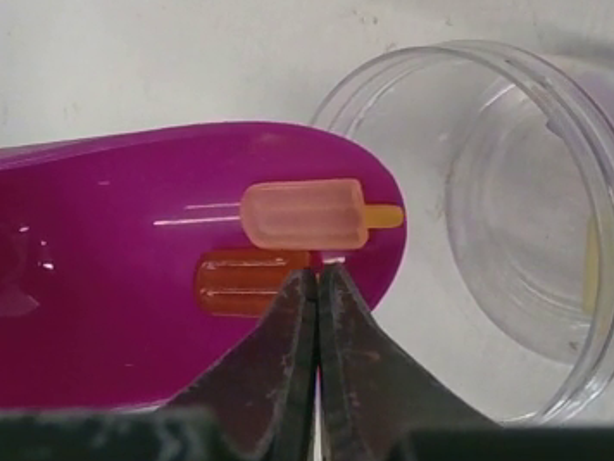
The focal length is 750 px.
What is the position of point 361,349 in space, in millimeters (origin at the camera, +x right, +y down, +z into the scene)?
(7, 15, 98)

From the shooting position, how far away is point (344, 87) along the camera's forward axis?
244 millimetres

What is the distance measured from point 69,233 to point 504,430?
14.9 cm

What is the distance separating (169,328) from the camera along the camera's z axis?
16.9 centimetres

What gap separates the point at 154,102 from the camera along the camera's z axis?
0.331 metres

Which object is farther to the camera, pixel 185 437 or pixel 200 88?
pixel 200 88

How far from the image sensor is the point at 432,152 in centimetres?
22.3

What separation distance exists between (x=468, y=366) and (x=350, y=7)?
0.395ft

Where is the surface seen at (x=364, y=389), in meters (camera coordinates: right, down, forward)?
(0.007, 0.018, 0.085)

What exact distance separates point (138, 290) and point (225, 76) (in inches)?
5.71

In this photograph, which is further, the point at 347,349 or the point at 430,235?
the point at 430,235

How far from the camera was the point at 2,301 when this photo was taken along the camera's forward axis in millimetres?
172

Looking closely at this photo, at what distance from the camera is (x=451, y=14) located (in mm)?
214

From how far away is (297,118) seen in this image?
266mm

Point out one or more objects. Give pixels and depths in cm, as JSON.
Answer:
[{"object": "jar", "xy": [613, 223], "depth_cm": 17.9}]

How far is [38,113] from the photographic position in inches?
16.57

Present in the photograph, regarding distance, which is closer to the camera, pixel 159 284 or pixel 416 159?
pixel 159 284

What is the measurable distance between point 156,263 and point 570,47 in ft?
0.384
